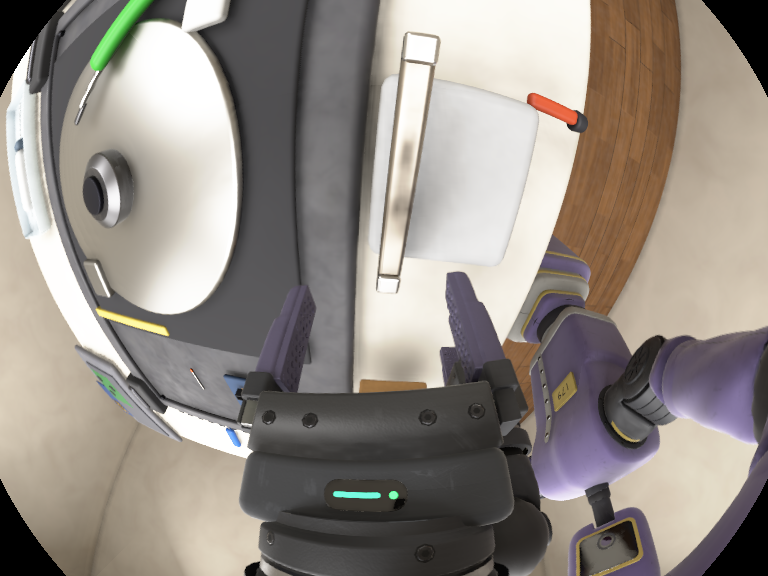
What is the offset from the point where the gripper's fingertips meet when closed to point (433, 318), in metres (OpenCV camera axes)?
(0.062, 0.035, 0.172)

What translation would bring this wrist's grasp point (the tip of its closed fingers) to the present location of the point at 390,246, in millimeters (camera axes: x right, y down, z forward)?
(7, -24, 6)

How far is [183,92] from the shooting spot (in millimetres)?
112

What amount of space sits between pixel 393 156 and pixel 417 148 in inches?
0.43

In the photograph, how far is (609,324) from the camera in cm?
36.6

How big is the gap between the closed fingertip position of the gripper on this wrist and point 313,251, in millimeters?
112

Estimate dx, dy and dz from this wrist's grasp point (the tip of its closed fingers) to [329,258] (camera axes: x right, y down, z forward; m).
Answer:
(-0.045, -0.027, 0.093)

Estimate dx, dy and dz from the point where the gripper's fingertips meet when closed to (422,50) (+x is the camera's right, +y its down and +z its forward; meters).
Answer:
(0.017, -0.089, -0.064)

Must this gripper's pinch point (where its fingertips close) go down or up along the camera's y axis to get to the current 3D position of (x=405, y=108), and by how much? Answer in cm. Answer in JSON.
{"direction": "up", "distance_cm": 7.4}

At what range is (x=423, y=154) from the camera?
0.131m

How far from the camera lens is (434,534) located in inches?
1.31

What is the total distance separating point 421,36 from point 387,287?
0.129 metres

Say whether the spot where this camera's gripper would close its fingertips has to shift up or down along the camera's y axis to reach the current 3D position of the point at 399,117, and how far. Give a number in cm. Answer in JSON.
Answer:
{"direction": "up", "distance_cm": 7.1}

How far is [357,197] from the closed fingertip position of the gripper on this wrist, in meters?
0.102

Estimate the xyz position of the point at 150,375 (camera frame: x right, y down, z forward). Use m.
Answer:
(-0.510, 0.191, 0.377)

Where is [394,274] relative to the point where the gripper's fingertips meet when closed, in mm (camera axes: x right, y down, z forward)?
(9, -9, 20)

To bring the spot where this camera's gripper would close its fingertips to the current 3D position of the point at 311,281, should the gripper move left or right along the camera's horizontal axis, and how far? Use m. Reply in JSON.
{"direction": "left", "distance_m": 0.065}

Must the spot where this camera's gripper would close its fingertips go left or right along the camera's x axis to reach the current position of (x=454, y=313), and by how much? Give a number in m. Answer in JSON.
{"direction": "right", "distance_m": 0.034}

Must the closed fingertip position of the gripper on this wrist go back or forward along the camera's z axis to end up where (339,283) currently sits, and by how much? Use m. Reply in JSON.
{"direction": "forward", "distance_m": 0.108}
